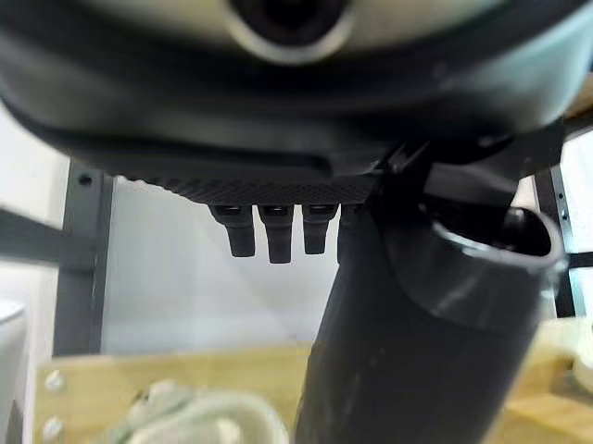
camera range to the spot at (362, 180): 6.9 centimetres
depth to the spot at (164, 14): 4.0 centimetres
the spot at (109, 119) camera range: 5.0 centimetres
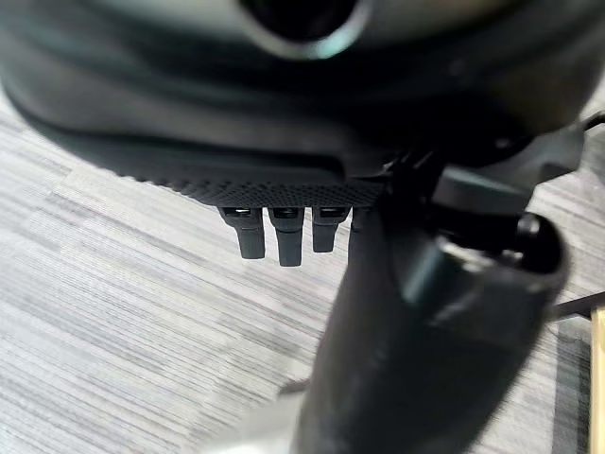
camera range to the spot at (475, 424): 6.4 centimetres
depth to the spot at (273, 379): 52.6 centimetres
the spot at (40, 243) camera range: 57.1 centimetres
